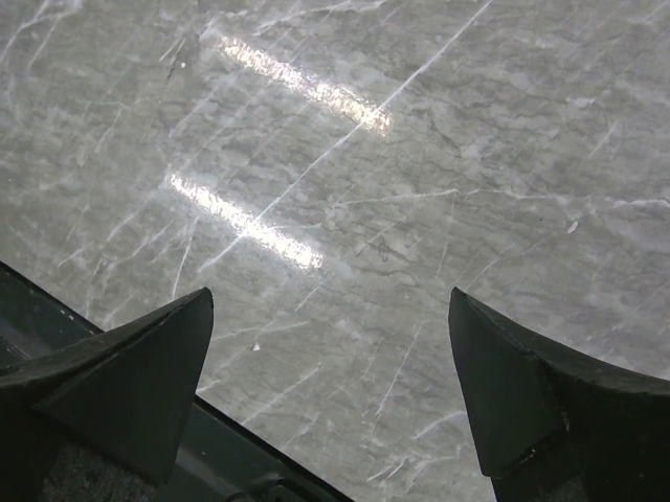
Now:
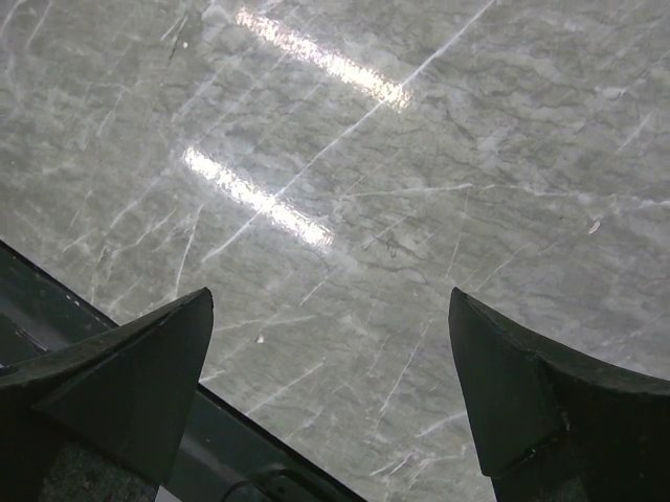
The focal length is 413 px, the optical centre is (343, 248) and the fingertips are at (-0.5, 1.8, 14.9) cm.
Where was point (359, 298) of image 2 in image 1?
[352, 303]
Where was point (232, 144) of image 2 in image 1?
[228, 157]
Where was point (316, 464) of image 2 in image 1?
[313, 472]
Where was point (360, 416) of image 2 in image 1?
[356, 421]
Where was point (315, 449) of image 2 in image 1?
[312, 456]
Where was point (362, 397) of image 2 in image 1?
[358, 401]
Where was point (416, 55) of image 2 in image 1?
[401, 72]
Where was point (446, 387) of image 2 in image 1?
[439, 387]
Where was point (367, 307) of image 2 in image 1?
[361, 311]
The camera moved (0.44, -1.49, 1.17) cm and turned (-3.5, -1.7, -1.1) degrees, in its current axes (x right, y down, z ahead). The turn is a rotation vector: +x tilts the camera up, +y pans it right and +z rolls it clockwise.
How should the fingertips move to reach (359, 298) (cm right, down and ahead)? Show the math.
In image 1: (352, 303)
Lens distortion: small
Corrected for the turn = (352, 303) rotated by (3.5, 1.7, 1.1) degrees = (363, 278)
Shift in y = 278 − 298 = -20 px
Pixels from centre = 278 − 248 = 30 px
Depth = (focal length × move down − pixels from centre × move ahead) / shift = (413 × (-1.49) − 30 × 1.17) / (-20) = (-615.37 − 35.1) / (-20) = -650.47 / (-20) = 32.5 cm
Right of the camera = (x − centre x) × depth / focal length = (359 − 343) × 32.5 / 413 = 1.3 cm
Down from the camera = (y − centre y) × depth / focal length = (298 − 248) × 32.5 / 413 = 3.9 cm
From the fingertips = (right, down, depth) − fingertips = (1.3, 3.9, 32.5) − (-0.5, 1.8, 14.9) = (1.8, 2.1, 17.6) cm
Is that point where the fingertips would close? no
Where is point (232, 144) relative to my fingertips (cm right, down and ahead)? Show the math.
In image 1: (228, 157)
Lens distortion: small
Corrected for the turn = (228, 157) rotated by (3.5, 1.7, 1.1) degrees = (241, 129)
Shift in y = 129 − 144 = -15 px
Pixels from centre = 129 − 248 = -119 px
Depth = (focal length × move down − pixels from centre × move ahead) / shift = (413 × (-1.49) − (-119) × 1.17) / (-15) = (-615.37 − (-139.23)) / (-15) = -476.14 / (-15) = 31.7 cm
Right of the camera = (x − centre x) × depth / focal length = (232 − 343) × 31.7 / 413 = -8.5 cm
Down from the camera = (y − centre y) × depth / focal length = (144 − 248) × 31.7 / 413 = -8.0 cm
From the fingertips = (right, down, depth) − fingertips = (-8.5, -8.0, 31.7) − (-0.5, 1.8, 14.9) = (-8.0, -9.8, 16.8) cm
Is that point where the fingertips would close? no
